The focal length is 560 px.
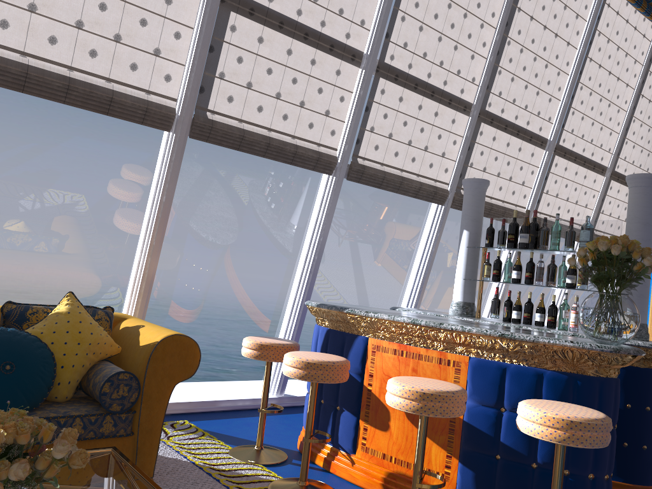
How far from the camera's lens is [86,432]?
2813 mm

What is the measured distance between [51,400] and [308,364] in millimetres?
1348

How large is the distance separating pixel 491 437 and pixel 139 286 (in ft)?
8.90

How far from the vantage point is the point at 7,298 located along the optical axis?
21.7 meters

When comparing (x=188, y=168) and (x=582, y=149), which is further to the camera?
(x=188, y=168)

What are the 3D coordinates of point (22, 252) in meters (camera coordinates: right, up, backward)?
(-12.19, -0.08, -21.81)

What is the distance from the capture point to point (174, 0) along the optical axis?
3829 millimetres

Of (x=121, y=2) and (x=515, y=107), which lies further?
(x=515, y=107)

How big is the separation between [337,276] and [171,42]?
23.3 m

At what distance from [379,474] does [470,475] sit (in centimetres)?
59

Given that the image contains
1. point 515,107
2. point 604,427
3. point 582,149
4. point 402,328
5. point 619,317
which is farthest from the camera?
point 582,149

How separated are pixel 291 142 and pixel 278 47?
2.45ft

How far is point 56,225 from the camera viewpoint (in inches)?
880

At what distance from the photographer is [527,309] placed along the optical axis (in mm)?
4143

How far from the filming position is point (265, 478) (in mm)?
3381

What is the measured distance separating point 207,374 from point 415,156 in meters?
22.1

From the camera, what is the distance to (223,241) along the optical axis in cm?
2513

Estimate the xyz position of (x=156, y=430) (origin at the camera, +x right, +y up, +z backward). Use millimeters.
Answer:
(-971, -966, -3028)

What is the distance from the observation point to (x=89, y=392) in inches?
119

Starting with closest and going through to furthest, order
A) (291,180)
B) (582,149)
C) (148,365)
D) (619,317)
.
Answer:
(619,317) < (148,365) < (582,149) < (291,180)

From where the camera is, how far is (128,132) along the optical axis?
78.5ft

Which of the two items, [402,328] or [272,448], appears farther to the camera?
[272,448]

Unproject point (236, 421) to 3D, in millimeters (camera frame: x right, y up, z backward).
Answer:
(-833, -1401, -4636)
